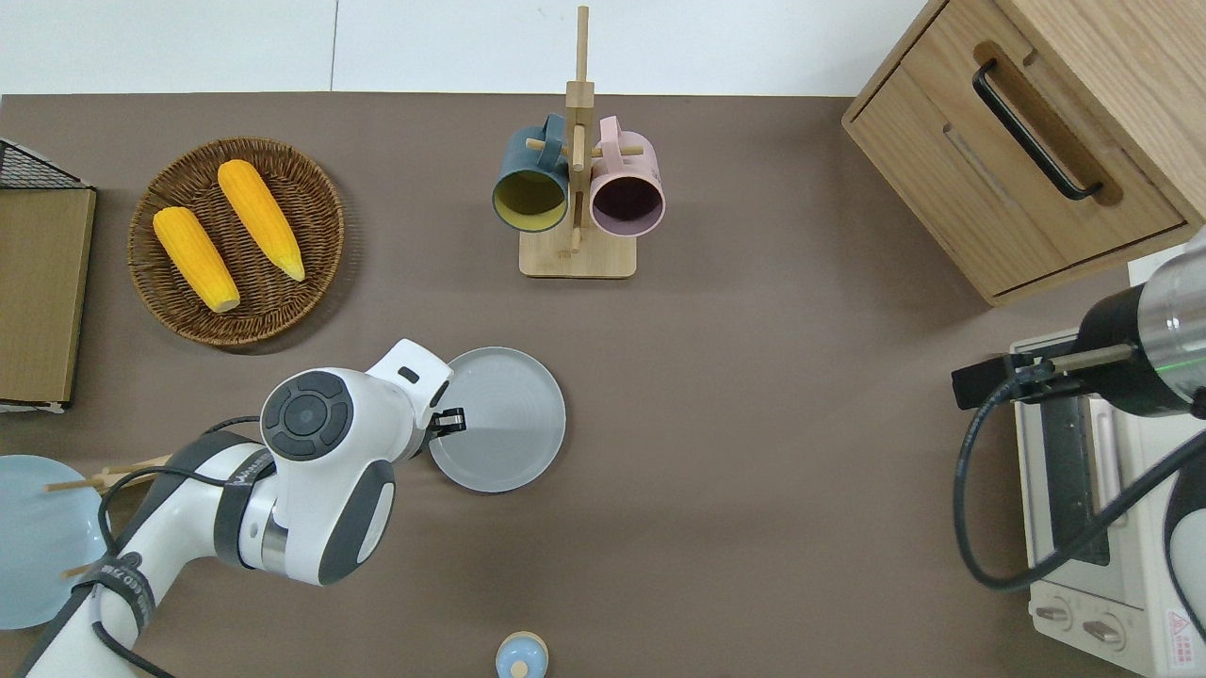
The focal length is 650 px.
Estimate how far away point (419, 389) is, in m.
0.643
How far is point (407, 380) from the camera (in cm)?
64.5
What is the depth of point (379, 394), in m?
0.548
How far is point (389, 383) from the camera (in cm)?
62.2
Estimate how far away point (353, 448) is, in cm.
50.9
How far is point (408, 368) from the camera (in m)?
0.649
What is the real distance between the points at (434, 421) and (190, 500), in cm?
25.7
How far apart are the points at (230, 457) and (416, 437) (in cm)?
16.2
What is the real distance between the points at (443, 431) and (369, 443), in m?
0.257
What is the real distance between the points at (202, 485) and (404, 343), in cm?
21.6
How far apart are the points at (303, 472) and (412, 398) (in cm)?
15.6
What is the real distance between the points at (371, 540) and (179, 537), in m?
0.142
